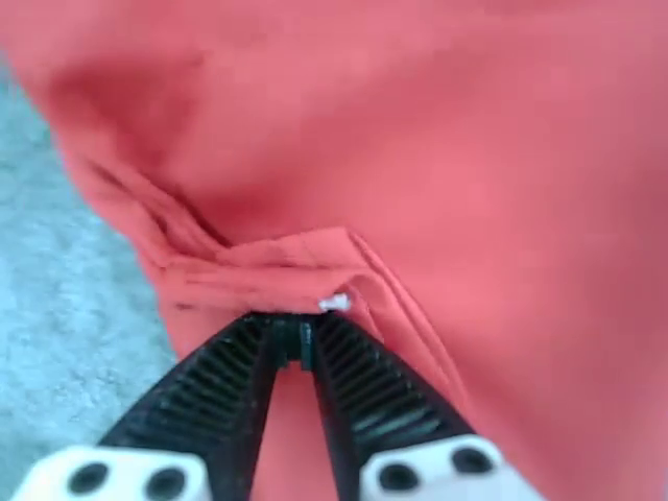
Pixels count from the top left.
what is distance of the point at x=189, y=480 to the camera
(Unit: mm) Just the number.
Answer: 72
Distance of the point at x=490, y=141 from the lens in mm? Just the number.
Answer: 98
Checking: how far is the point at x=394, y=281 from the point at x=189, y=480 in mm? Just the number.
Answer: 63
Depth to the point at x=16, y=310, please. (Unit: mm) Just the number.
Answer: 156
Range to the point at x=146, y=205 in mm? Just the number.
Answer: 119
What depth would a depth sensor at the camera report for the point at x=290, y=141 in mm? Just the number.
Answer: 107
Tell me the distance from the viewpoint to the point at x=394, y=281. (Unit: mm) Just the number.
Answer: 116
Estimate the distance from the camera to the point at x=410, y=163. (Unit: mm) Just the number.
Answer: 104
